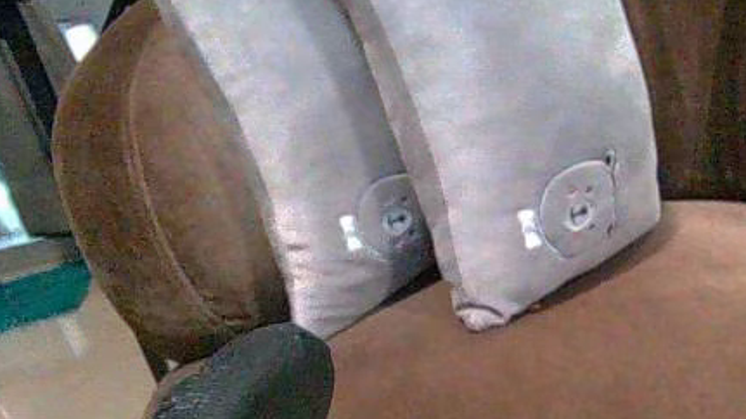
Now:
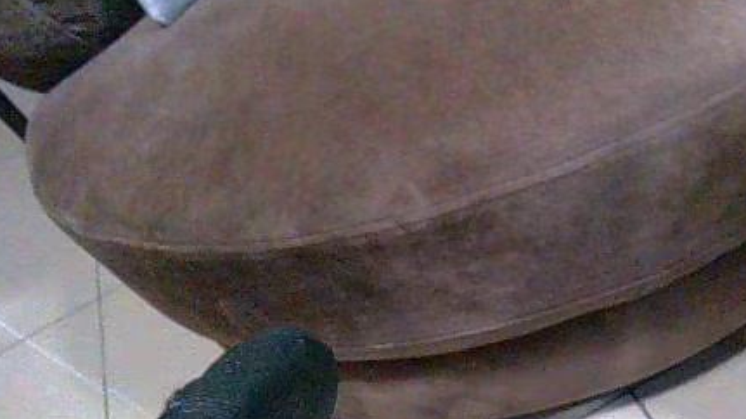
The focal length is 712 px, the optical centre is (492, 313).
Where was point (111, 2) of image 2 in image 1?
[267, 307]
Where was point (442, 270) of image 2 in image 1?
out of view
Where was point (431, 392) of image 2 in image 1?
out of view
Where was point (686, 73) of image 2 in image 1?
out of view
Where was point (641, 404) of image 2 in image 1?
out of view
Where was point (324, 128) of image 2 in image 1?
out of view
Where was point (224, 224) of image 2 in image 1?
out of view
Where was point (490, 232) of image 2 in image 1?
out of view
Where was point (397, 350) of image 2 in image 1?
out of view
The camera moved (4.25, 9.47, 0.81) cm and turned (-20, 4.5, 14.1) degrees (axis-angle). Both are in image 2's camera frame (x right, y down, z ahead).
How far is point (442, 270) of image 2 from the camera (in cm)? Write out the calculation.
Same point in image 1: out of view, so can't triangulate
Estimated depth ≈ 44.8 cm
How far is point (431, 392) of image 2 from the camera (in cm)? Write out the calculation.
Same point in image 1: out of view, so can't triangulate
Estimated depth ≈ 61.4 cm
